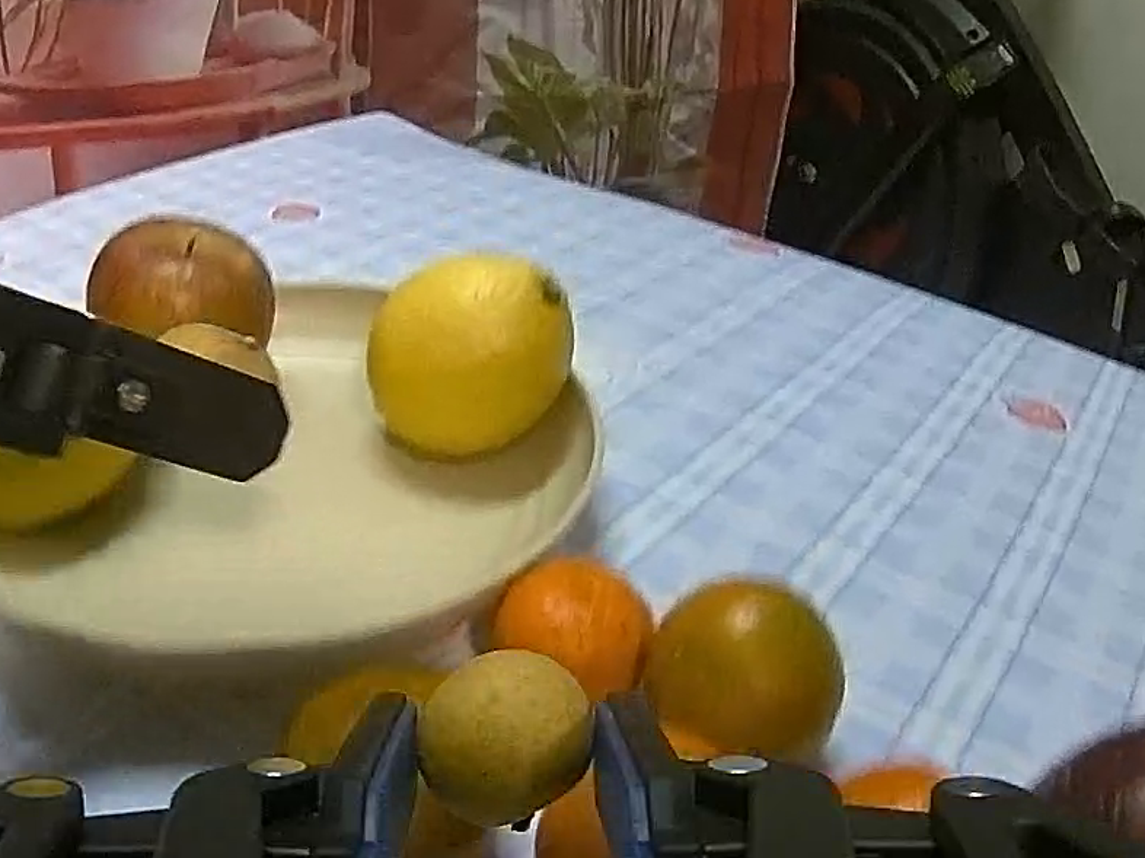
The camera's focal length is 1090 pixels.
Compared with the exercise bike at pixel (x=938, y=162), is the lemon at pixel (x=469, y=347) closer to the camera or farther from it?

closer

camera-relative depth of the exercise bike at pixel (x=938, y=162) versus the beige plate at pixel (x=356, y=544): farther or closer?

farther

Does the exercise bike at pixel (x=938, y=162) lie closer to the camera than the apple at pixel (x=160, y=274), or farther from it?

farther

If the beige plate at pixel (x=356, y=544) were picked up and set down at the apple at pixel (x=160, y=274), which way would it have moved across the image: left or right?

left

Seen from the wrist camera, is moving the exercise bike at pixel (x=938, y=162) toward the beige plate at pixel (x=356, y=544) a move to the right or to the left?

left

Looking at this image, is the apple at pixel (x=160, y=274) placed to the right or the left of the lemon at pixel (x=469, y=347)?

left

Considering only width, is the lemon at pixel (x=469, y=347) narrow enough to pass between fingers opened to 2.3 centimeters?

No.

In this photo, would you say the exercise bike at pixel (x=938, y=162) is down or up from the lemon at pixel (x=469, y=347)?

up

